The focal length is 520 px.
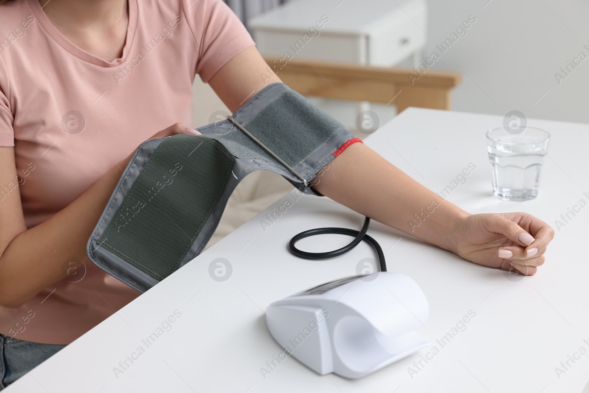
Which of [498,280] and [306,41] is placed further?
[306,41]

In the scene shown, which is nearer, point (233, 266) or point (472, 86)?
point (233, 266)

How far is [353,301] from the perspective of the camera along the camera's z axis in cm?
44

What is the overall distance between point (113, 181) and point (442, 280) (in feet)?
1.36

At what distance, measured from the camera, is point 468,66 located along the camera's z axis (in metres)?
2.34

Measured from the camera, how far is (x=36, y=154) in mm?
733

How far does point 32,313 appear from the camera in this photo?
794 millimetres

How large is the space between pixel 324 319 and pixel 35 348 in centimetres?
56

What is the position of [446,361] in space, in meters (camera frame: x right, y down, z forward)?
(0.13, 0.15, 0.46)

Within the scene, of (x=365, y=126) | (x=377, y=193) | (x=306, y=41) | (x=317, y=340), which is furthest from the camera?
(x=365, y=126)

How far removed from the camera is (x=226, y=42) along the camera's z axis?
89 centimetres

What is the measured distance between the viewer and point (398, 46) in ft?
6.91

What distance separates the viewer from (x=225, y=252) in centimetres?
64

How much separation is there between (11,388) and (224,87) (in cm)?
59

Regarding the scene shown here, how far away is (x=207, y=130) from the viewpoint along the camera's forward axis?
2.42 ft

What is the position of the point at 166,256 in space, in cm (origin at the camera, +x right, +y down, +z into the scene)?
(-16, 7, 63)

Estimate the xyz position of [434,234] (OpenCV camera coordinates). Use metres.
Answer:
(0.17, 0.05, 0.64)

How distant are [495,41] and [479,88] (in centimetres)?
22

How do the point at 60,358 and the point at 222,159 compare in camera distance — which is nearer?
the point at 60,358

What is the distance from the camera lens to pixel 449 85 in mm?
1320

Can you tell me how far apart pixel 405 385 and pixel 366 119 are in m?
2.03

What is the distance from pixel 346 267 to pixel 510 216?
0.68ft

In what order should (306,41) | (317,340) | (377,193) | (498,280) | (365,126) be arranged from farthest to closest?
(365,126)
(306,41)
(377,193)
(498,280)
(317,340)
